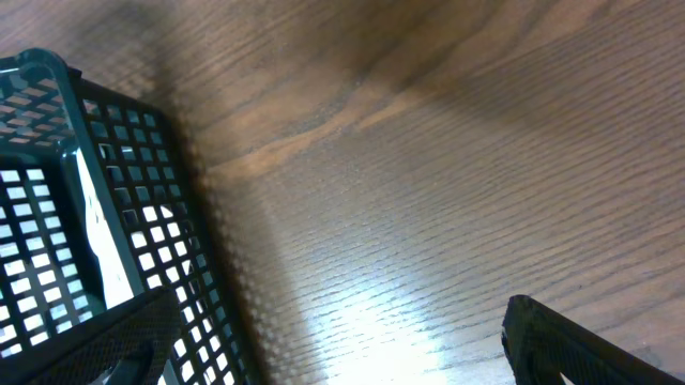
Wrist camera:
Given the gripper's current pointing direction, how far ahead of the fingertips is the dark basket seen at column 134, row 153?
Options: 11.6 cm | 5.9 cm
11.6 cm
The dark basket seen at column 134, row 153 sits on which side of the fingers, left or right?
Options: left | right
left
